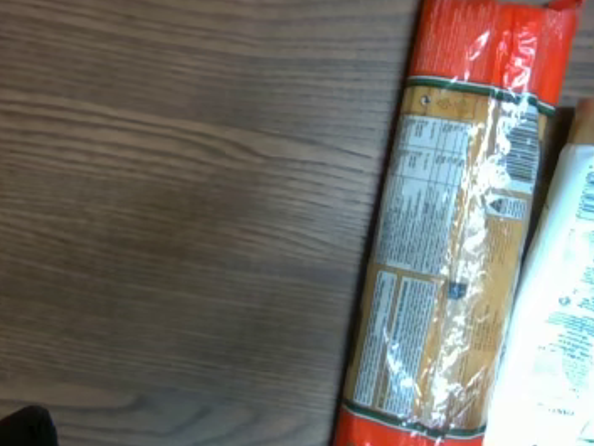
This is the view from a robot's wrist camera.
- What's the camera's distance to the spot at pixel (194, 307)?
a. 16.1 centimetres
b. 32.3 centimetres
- b
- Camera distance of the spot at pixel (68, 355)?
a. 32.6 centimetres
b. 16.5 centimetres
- a
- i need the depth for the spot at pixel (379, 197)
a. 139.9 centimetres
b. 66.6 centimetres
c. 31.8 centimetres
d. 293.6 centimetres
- c
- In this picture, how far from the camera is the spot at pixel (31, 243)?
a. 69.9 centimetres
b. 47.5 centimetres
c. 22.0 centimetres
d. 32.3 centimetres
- d
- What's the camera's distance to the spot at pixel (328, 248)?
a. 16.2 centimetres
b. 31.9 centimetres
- b
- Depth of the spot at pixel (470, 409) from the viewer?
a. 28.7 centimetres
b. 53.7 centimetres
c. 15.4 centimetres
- a
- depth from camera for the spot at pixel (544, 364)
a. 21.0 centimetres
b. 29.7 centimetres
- b
